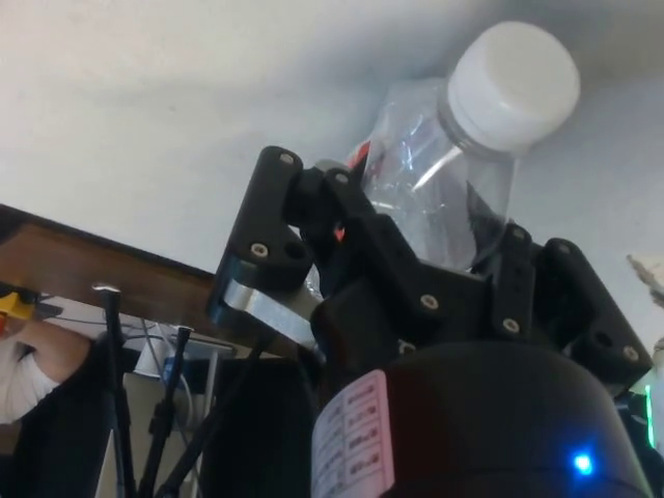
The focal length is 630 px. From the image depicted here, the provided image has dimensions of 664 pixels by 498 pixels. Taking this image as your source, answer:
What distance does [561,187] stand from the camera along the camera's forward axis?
0.349 m

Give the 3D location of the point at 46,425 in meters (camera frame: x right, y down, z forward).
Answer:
(-0.868, 0.498, 1.918)

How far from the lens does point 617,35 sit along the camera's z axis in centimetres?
22.9

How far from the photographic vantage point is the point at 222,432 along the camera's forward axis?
5.182 ft

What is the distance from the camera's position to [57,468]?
186.0 cm

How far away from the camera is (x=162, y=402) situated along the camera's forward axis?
1.127 m

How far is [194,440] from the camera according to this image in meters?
1.014

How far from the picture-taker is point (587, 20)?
0.224m

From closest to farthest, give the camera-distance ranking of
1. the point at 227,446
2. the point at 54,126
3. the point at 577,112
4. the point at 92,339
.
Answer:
the point at 577,112
the point at 54,126
the point at 227,446
the point at 92,339

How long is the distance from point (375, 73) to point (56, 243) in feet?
2.009

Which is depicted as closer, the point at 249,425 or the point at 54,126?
the point at 54,126

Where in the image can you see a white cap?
[517,72]

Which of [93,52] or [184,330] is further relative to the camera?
[184,330]

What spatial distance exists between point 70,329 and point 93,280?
2.673ft

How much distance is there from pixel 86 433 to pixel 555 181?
1820 mm

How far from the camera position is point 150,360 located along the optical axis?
1.412 m

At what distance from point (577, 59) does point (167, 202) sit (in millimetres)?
311

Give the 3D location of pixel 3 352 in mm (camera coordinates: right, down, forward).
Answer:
(-870, 242, 1675)
